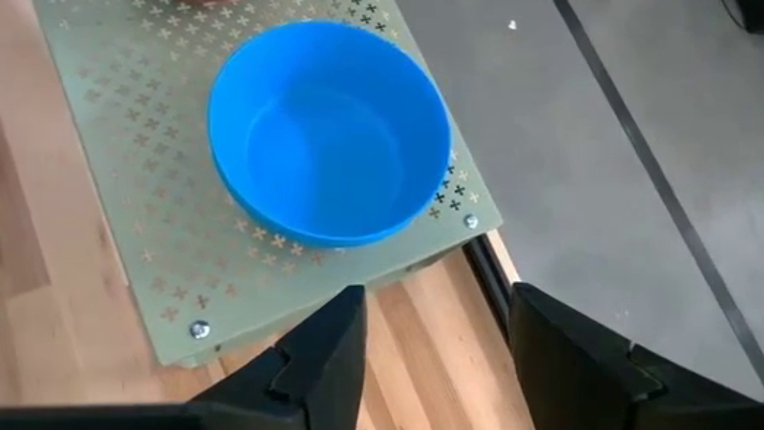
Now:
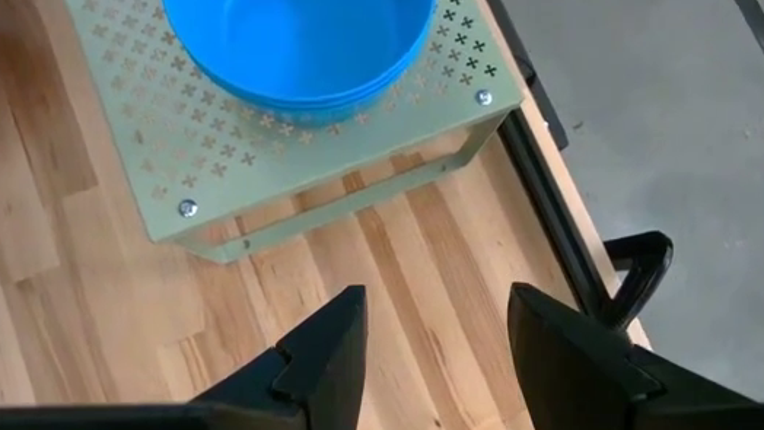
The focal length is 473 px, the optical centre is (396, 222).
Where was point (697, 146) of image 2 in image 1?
[588, 226]
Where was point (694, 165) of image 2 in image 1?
[587, 243]
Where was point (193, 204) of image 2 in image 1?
[205, 325]
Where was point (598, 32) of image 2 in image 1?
[504, 123]
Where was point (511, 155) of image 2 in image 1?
[468, 255]
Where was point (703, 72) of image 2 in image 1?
[590, 162]
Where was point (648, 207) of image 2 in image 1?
[551, 281]
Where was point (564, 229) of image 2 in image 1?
hidden
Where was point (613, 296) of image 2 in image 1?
hidden
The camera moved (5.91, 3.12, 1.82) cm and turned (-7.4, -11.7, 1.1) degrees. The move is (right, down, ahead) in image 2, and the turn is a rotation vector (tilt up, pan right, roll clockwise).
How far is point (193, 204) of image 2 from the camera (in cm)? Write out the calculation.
Match in image 1: (205, 325)
Lens distortion: small
Corrected for the turn = (205, 325) rotated by (7.4, 11.7, -1.1) degrees = (314, 261)
Disparity in x = 314 - 193 = 121 px
Pixels from centre = 314 - 396 = -82 px
Depth = (focal length · move right - pixels from centre · move ahead) / disparity = (473 · 5.91 - (-82) · 1.82) / 121 = (2795.43 - (-149.24)) / 121 = 2944.67 / 121 = 24.3 cm
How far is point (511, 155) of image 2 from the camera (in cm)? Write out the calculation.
Match in image 1: (468, 255)
Lens distortion: small
Corrected for the turn = (468, 255) rotated by (7.4, 11.7, -1.1) degrees = (572, 191)
Disparity in x = 572 - 511 = 61 px
Pixels from centre = 572 - 396 = 176 px
Depth = (focal length · move right - pixels from centre · move ahead) / disparity = (473 · 5.91 - 176 · 1.82) / 61 = (2795.43 - 320.32) / 61 = 2475.11 / 61 = 40.6 cm
